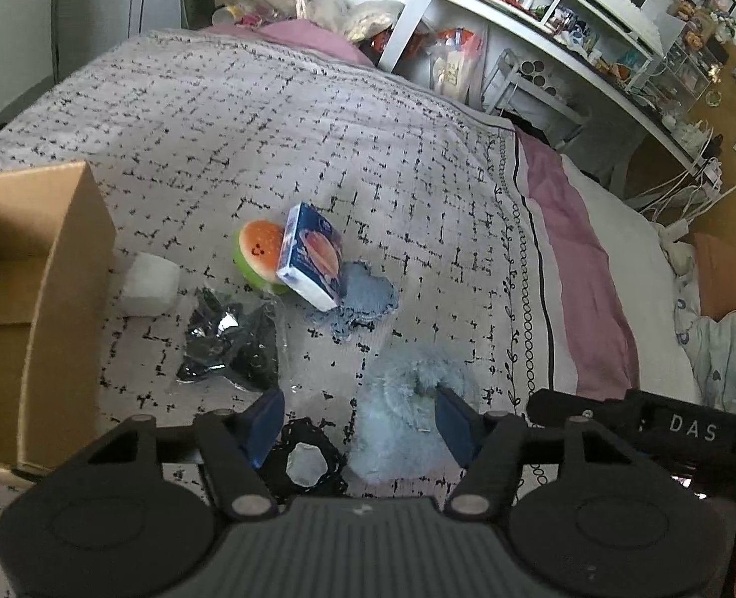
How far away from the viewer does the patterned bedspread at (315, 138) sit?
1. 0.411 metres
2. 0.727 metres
1
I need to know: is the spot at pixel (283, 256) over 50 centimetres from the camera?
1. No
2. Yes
1
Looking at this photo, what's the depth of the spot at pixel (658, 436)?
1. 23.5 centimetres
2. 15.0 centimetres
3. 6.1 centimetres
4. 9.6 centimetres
4
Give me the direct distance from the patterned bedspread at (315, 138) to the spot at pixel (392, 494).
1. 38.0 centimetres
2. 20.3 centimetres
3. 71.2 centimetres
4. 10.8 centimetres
1
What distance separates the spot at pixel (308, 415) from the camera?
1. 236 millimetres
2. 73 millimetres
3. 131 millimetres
1
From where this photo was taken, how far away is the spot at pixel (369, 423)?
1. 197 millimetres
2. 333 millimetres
1
